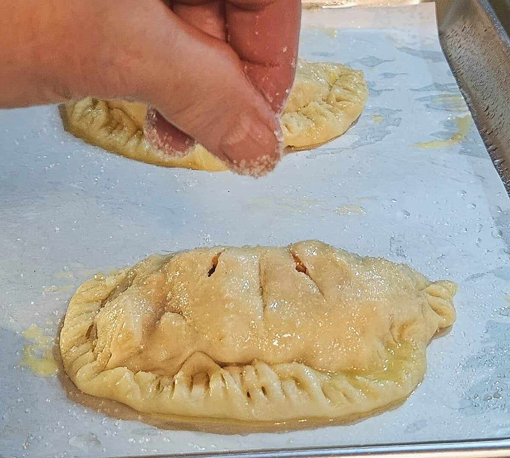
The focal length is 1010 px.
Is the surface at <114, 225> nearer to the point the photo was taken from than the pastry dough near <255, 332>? No
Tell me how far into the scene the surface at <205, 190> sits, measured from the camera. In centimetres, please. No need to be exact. 44
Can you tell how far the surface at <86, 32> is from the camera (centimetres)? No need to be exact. 26
